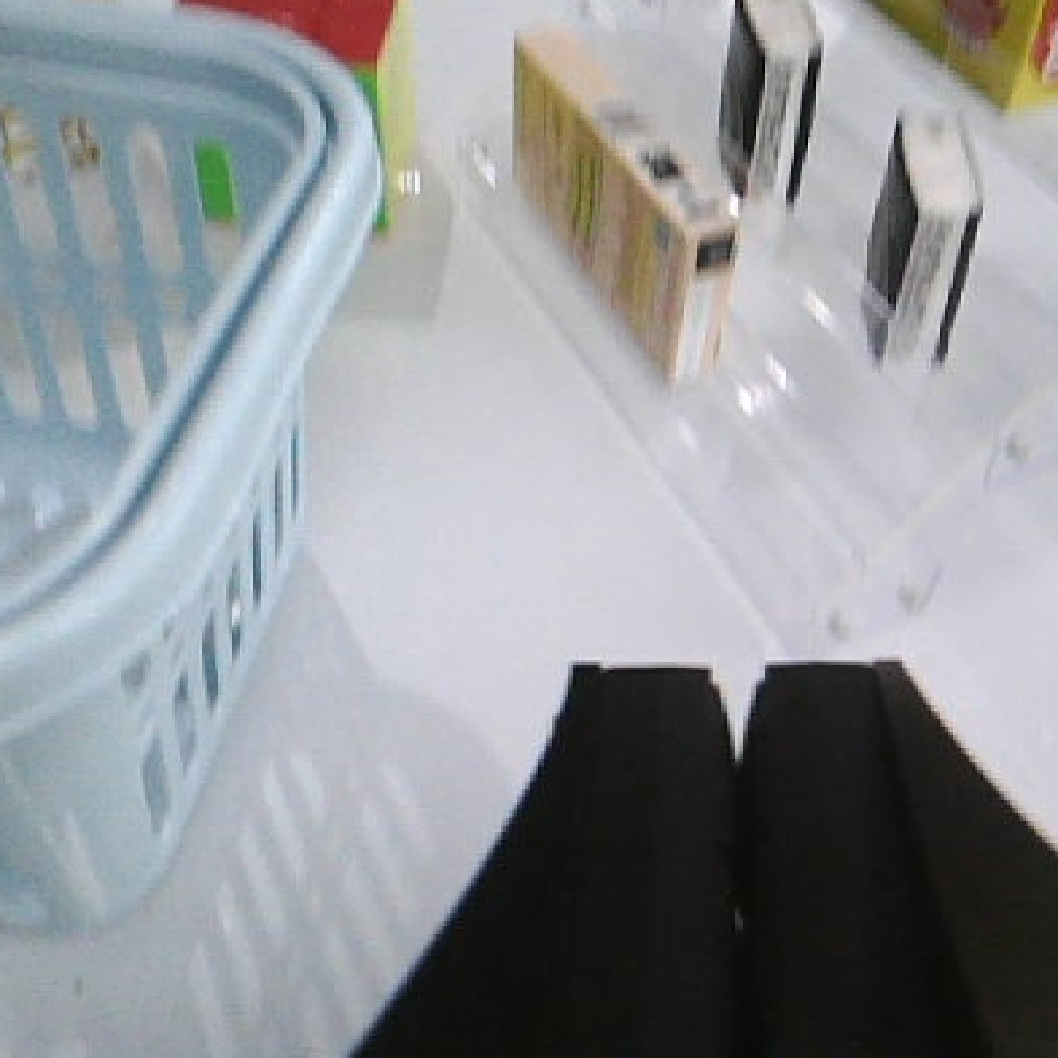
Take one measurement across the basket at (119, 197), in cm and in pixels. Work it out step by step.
Real span ≈ 24.4 cm
Opposite edges: (119, 6), (119, 911)
Span in the image = 911 − 6 = 905 px
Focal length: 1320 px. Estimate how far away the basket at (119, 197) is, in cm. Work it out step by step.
Distance = focal length × real span ÷ span in the image = 1320 × 24.4 ÷ 905 = 35.6 cm
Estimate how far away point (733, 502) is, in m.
0.513
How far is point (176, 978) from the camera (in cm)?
36.7
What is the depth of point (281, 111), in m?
0.358
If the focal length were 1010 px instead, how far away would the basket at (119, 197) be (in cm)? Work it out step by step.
Distance = focal length × real span ÷ span in the image = 1010 × 24.4 ÷ 905 = 27.2 cm
